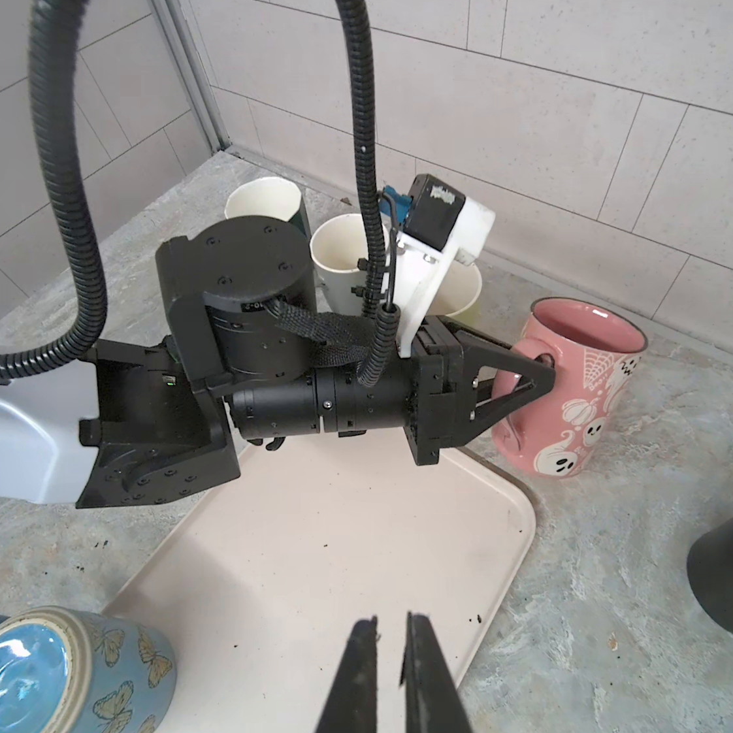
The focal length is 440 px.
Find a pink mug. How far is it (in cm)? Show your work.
Location: (545, 437)
Edges: (518, 467), (599, 307)
Span in pixels = sqrt((599 - 518)^2 + (467 - 307)^2) = 179 px
Actual span ≈ 13.4 cm
Distance from the camera = focal length * actual span / span in pixels = 440 * 13.4 / 179 = 32.9 cm
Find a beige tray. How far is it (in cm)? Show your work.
Location: (341, 535)
Edges: (120, 591), (505, 591)
Span in pixels = 505 - 120 = 385 px
Actual span ≈ 33.3 cm
Distance from the camera = focal length * actual span / span in pixels = 440 * 33.3 / 385 = 38.1 cm
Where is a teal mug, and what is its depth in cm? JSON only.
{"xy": [66, 679], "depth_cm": 25.7}
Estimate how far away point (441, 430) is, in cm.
26.1
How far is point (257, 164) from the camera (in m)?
0.707
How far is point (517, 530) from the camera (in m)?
0.389
